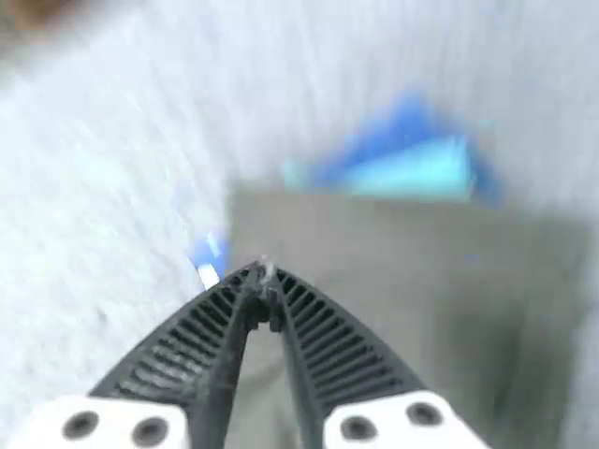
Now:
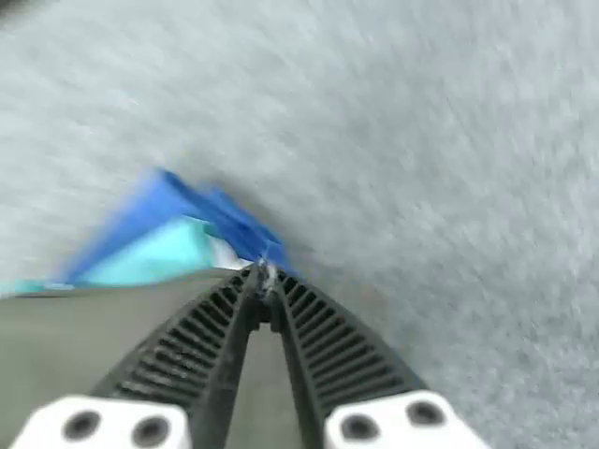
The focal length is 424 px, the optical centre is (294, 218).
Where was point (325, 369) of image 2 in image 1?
on the gripper
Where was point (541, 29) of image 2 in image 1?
out of view
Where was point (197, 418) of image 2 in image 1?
on the gripper
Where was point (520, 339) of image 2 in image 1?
out of view
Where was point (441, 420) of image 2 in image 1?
on the gripper
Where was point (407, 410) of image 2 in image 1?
on the gripper
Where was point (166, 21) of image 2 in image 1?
out of view
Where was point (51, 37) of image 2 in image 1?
out of view
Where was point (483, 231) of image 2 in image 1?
out of view
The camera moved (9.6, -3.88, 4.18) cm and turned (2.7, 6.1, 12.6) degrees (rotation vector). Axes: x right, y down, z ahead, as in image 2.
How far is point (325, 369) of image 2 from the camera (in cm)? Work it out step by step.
In image 1: it moves with the camera, so can't triangulate
Depth ≈ 9.2 cm
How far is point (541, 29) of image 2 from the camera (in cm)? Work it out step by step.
In image 1: out of view, so can't triangulate
Depth ≈ 25.3 cm
